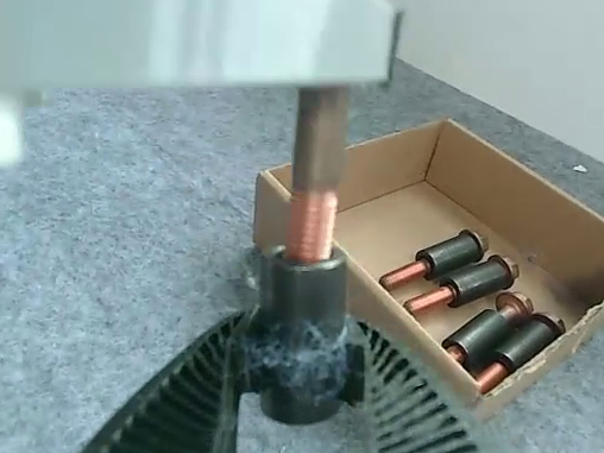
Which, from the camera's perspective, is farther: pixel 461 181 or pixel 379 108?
pixel 379 108

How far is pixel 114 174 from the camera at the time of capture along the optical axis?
1.140 feet

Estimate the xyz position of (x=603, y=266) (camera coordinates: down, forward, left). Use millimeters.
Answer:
(22, 282, -163)

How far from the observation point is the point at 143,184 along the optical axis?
343 millimetres

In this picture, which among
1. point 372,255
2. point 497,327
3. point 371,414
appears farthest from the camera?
point 372,255

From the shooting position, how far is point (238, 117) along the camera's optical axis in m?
0.423

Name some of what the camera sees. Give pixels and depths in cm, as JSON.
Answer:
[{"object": "black sleeve", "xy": [299, 334], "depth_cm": 10.2}, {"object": "cardboard box", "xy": [409, 215], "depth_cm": 34.7}]

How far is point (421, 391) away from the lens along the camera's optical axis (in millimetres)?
95

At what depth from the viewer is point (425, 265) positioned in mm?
297

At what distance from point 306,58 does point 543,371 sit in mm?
223

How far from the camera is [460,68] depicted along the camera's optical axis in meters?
0.505

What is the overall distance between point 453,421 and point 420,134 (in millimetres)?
278

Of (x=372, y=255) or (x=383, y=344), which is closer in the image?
(x=383, y=344)

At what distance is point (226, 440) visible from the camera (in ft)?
0.292

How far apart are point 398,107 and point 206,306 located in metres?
0.278

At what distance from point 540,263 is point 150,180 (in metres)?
0.245

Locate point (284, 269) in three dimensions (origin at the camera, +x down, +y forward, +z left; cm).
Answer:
(0.8, 10.0, 0.3)

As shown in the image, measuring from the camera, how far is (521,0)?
442 mm
